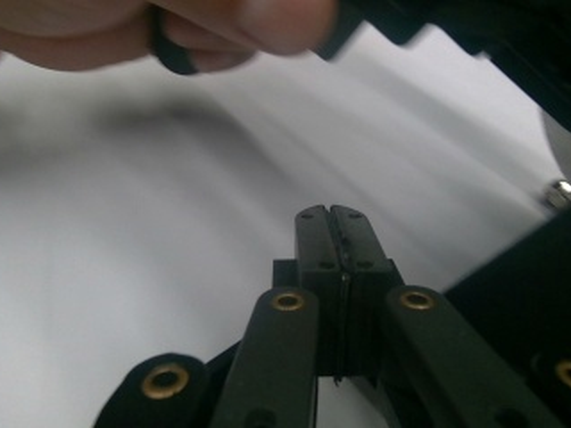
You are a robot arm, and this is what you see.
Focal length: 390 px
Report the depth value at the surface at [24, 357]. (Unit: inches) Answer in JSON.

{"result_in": 4.3}

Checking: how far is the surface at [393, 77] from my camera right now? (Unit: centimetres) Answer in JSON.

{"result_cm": 20.2}

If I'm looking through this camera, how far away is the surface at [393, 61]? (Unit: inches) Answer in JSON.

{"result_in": 8.3}

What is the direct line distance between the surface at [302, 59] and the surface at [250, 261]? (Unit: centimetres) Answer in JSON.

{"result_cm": 12.6}

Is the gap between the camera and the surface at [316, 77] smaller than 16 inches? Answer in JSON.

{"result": true}

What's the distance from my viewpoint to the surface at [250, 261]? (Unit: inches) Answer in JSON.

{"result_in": 5.1}

